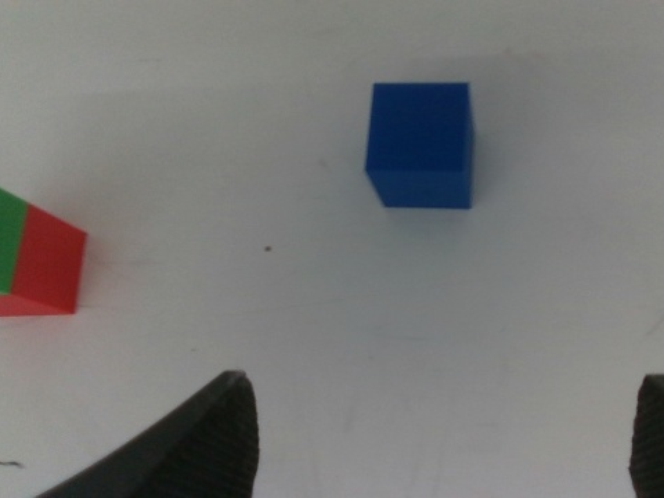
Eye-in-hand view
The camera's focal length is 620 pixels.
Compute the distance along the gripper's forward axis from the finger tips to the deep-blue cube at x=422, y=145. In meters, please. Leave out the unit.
0.214
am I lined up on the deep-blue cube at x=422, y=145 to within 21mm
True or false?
true
